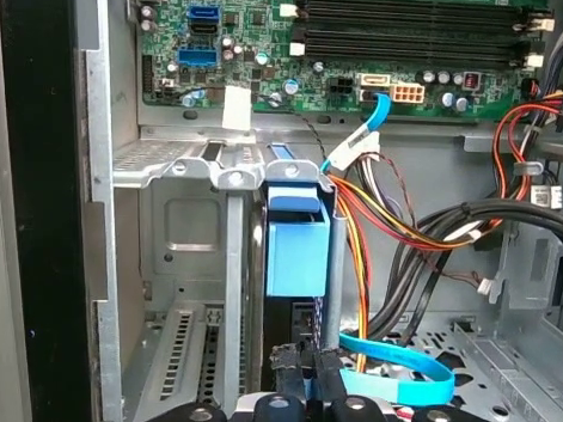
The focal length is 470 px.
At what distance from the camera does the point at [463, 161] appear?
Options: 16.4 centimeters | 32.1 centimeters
32.1 centimeters
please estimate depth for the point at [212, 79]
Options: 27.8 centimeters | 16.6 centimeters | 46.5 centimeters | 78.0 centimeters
27.8 centimeters
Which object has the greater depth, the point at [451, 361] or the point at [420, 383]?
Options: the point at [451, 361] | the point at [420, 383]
the point at [451, 361]
